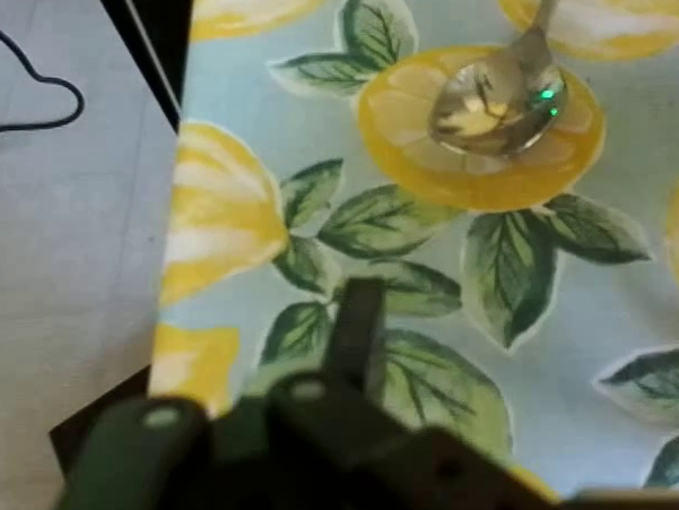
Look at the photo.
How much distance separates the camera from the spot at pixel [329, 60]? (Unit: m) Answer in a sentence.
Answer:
The distance between the lens and the spot at pixel [329, 60] is 0.289 m.
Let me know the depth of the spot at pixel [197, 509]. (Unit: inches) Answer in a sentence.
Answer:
Along the camera's viewing axis, the spot at pixel [197, 509] is 4.4 in out.
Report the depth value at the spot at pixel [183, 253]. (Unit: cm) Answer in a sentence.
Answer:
Along the camera's viewing axis, the spot at pixel [183, 253] is 25.2 cm out.
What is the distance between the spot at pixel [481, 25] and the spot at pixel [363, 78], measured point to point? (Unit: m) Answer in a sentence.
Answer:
The Euclidean distance from the spot at pixel [481, 25] to the spot at pixel [363, 78] measures 0.048 m.
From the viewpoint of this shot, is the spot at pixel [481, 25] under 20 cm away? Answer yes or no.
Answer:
No
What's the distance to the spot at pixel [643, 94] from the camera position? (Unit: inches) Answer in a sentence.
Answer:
The spot at pixel [643, 94] is at a depth of 10.3 in.
